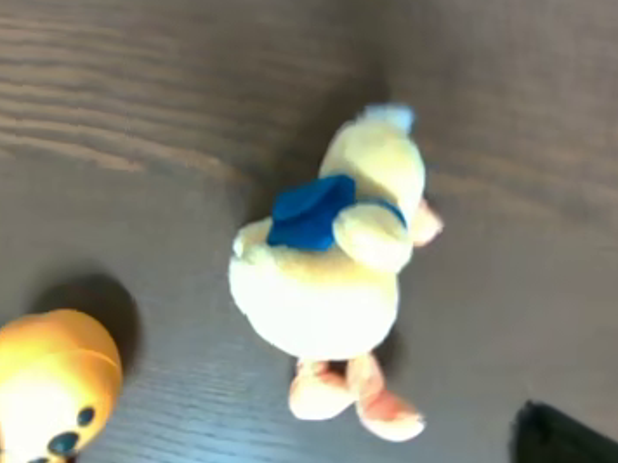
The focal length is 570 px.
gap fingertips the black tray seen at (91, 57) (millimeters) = Not in this picture.
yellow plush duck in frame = YES.
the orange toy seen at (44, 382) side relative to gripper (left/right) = left
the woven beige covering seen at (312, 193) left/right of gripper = Not in the image.
